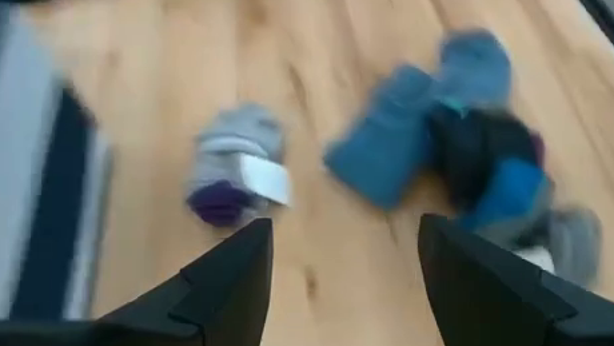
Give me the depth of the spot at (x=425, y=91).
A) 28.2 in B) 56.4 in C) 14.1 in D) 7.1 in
C) 14.1 in
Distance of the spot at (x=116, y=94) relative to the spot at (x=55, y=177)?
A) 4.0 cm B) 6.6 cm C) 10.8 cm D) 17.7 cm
D) 17.7 cm
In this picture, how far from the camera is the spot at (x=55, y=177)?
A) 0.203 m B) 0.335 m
B) 0.335 m
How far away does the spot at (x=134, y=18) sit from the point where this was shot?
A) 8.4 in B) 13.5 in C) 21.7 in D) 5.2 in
C) 21.7 in
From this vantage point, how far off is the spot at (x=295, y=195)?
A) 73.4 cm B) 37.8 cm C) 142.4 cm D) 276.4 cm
B) 37.8 cm
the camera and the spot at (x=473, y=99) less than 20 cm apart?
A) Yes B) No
B) No
